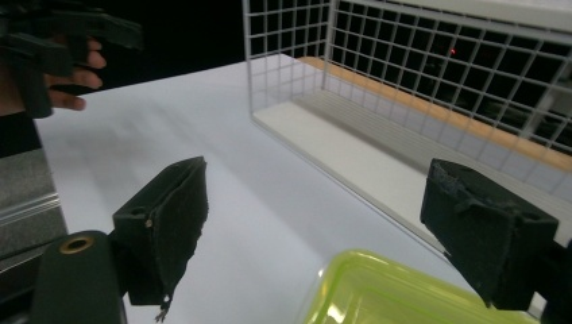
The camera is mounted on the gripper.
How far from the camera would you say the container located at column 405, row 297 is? ~229 millimeters.
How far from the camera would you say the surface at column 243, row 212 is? ~298 millimeters.
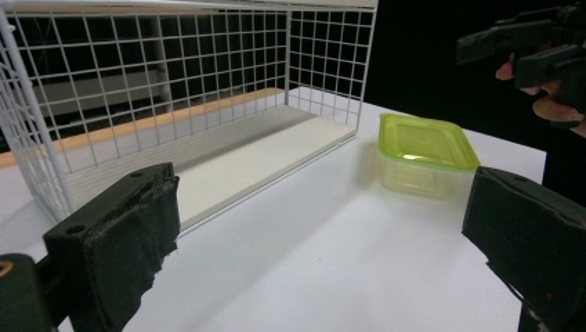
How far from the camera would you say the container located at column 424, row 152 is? ~338 millimeters.
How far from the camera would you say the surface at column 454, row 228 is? ~304 millimeters.
